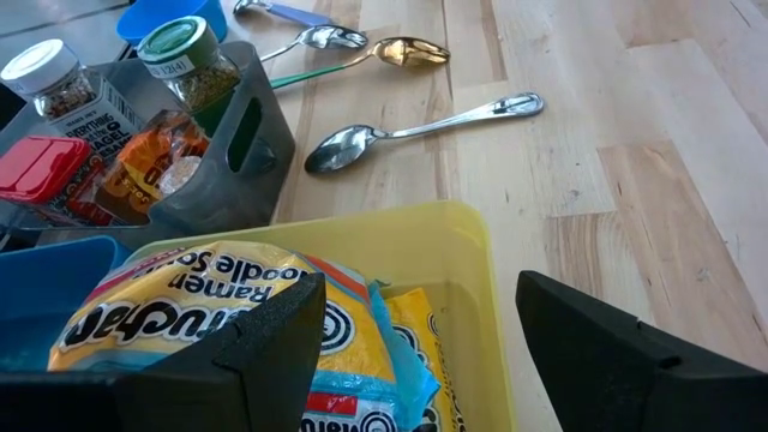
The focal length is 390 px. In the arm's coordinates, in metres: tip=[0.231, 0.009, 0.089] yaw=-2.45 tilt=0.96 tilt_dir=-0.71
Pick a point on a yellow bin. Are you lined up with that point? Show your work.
Yellow bin: pixel (473, 240)
Going straight down, the gripper lands at: (459, 371)
Offset right in the image ≈ 0.015 m
Offset up in the image ≈ 0.048 m
Image right, in the arm's axes = (cos(yaw), sin(yaw)) = (cos(-2.45), sin(-2.45)) = (-0.770, -0.638)
Image up, in the arm's axes = (-sin(yaw), cos(yaw)) = (0.638, -0.770)
Move = offset right × image right + offset up × image up = 0.015 × (-0.770, -0.638) + 0.048 × (0.638, -0.770) = (0.019, -0.047) m
New position = tip + move = (0.231, 0.009) + (0.019, -0.047) = (0.250, -0.038) m
Distance to move = √(0.019² + (-0.047)²) = 0.051 m
Lined up (within 0.02 m)? 0.051 ≥ 0.02, so no
